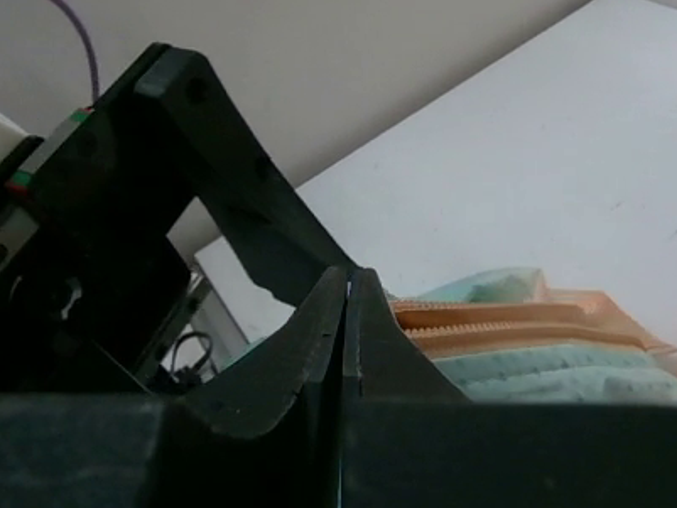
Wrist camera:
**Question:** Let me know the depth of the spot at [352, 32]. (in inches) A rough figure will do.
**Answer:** Approximately 30 in.

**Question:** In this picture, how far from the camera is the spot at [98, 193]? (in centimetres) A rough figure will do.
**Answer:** Approximately 19 cm.

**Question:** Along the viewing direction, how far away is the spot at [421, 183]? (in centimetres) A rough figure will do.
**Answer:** Approximately 77 cm.

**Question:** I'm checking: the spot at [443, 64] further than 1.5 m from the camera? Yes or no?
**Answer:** No.

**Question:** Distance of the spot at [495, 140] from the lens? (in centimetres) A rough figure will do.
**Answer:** Approximately 78 cm.

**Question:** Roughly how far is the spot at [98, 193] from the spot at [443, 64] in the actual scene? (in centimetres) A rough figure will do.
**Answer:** Approximately 75 cm.

